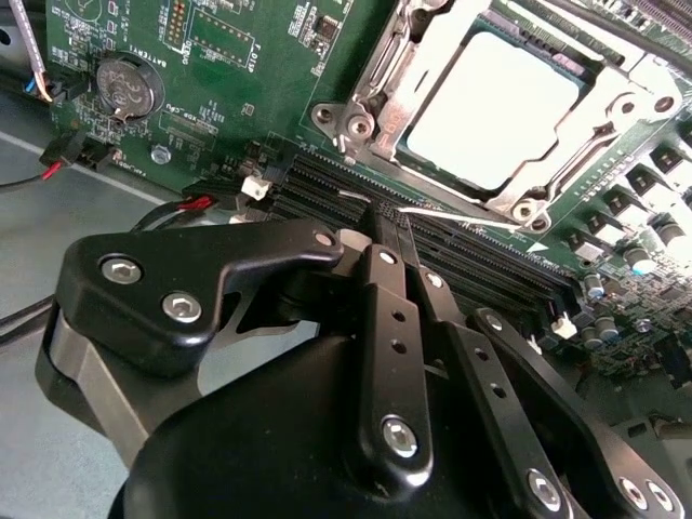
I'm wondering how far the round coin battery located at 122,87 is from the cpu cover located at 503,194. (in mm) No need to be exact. 139mm.
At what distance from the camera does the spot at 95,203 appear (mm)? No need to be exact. 168mm.
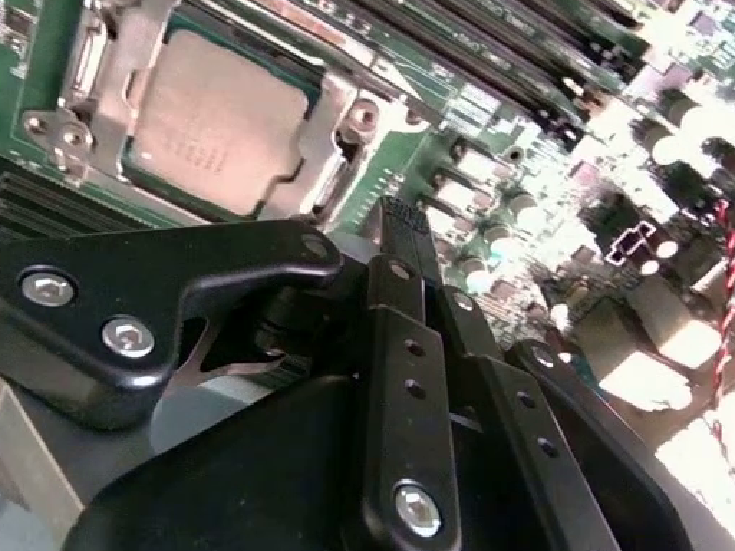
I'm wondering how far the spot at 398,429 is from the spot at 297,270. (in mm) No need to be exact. 42mm.
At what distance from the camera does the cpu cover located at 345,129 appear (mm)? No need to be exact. 156mm.
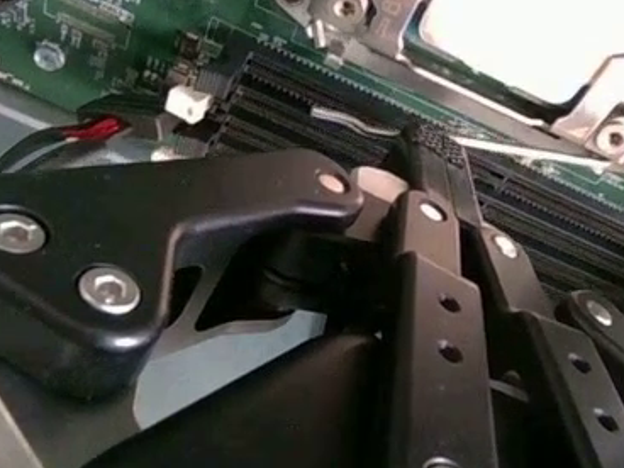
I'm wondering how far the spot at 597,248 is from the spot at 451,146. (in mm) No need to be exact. 59mm.
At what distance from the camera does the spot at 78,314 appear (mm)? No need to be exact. 71mm.
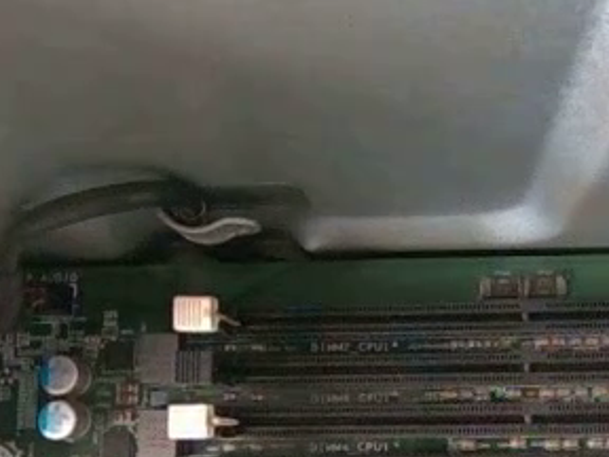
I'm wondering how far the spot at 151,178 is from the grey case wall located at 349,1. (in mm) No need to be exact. 66mm.
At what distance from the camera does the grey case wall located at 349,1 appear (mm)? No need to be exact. 86mm.
